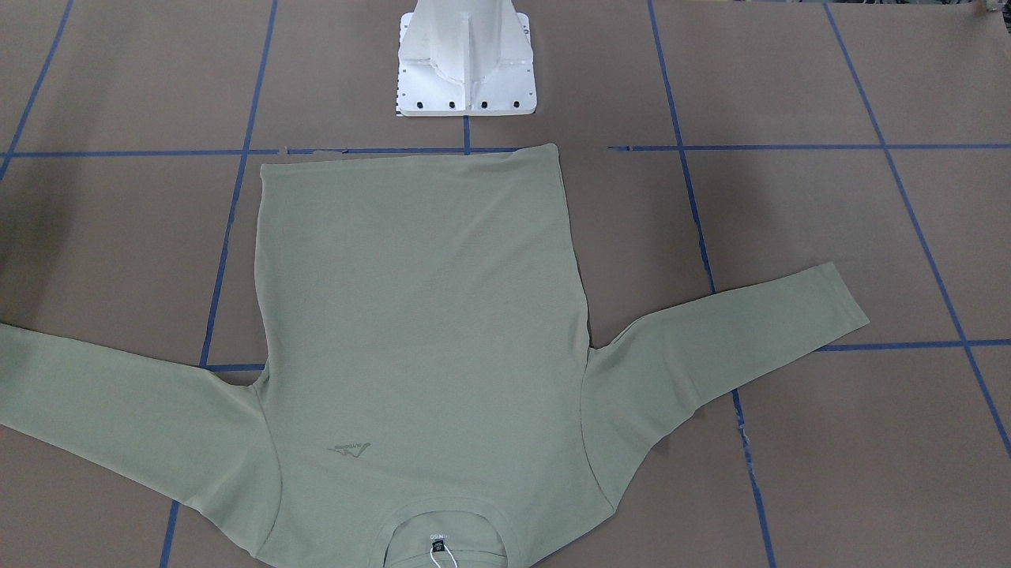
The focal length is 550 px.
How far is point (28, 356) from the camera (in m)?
0.800
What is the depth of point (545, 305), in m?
0.874
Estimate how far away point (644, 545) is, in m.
0.735
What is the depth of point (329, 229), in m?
0.913
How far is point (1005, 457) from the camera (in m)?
0.809
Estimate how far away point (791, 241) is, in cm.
95.2
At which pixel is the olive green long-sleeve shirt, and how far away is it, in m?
(432, 376), 0.814 m
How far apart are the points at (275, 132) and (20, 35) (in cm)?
57.0
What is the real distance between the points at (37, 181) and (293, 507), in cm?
72.4
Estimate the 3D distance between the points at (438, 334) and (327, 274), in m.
0.208
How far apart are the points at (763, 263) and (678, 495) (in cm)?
41.9
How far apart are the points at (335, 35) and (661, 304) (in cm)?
83.8
